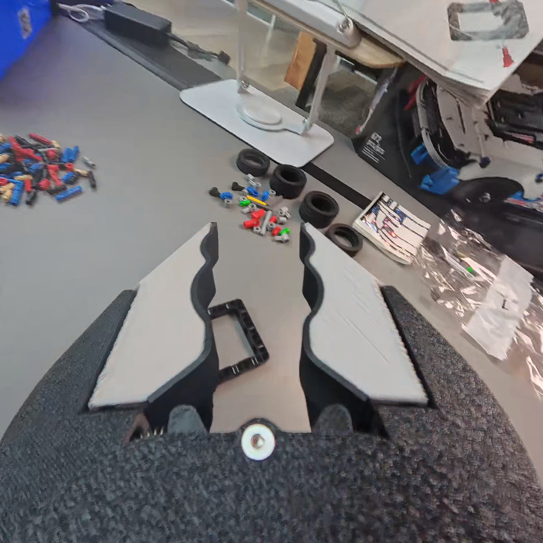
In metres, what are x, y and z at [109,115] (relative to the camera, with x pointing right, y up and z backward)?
(-0.206, 0.198, -0.346)

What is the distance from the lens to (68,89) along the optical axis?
1.152ft

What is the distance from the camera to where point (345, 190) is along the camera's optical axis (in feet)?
1.35

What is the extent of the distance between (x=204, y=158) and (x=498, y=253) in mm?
399

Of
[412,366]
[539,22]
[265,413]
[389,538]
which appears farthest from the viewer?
[539,22]

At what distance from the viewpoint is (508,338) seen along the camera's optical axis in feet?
1.04

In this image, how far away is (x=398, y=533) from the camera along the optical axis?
0.147ft

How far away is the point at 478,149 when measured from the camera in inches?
14.62

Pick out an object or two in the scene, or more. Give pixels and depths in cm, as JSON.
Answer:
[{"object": "sticker sheet", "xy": [392, 227], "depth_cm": 37.4}, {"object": "grey table", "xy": [46, 264], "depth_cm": 21.7}]

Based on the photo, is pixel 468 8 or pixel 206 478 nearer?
pixel 206 478

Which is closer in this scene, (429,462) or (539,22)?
(429,462)

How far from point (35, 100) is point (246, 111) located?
27.0cm

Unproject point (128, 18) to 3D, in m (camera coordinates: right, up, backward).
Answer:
(-0.256, 0.453, -0.480)

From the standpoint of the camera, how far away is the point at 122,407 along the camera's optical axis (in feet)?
0.20

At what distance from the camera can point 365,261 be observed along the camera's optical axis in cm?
33.3

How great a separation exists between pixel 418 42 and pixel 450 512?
360 mm

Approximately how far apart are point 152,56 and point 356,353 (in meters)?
0.61

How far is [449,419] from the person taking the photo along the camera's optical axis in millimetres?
62
